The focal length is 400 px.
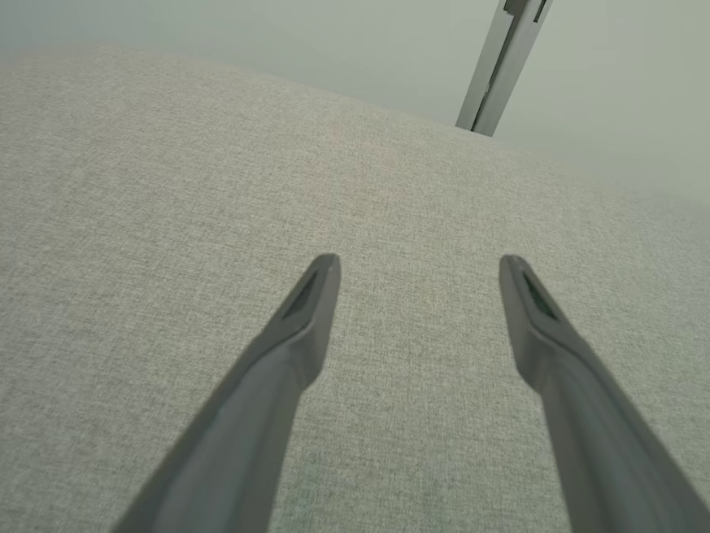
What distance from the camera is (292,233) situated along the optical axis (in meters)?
0.24

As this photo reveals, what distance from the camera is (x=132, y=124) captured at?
0.953 feet

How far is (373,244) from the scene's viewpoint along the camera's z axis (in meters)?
0.24

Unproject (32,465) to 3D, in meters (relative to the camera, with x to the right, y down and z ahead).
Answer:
(-0.109, 0.068, 0.146)

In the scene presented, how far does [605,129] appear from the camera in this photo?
0.69m

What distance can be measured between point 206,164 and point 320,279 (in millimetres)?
206

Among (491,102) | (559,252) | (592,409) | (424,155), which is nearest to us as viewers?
(592,409)

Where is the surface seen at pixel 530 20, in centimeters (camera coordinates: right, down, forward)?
(28.6, -40.4, 59.2)

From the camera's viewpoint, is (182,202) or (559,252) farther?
(559,252)

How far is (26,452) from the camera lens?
0.15 m

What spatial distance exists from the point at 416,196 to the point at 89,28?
27.75 inches

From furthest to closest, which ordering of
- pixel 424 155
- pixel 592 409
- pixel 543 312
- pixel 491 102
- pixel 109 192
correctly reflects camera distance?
pixel 491 102 > pixel 424 155 > pixel 109 192 > pixel 543 312 > pixel 592 409

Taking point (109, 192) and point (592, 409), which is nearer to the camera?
point (592, 409)

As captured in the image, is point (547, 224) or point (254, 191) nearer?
point (254, 191)

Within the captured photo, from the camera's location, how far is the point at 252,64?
0.68 m

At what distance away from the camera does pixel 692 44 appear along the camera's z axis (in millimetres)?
574

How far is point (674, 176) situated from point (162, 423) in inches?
37.79

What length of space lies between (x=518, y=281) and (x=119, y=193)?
9.03 inches

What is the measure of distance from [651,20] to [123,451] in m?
0.84

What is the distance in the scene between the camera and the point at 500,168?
0.36 meters

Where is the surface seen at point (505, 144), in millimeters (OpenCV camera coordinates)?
(169, -137, 421)

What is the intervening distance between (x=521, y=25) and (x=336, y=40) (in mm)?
308

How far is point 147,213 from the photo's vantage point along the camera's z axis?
0.749ft
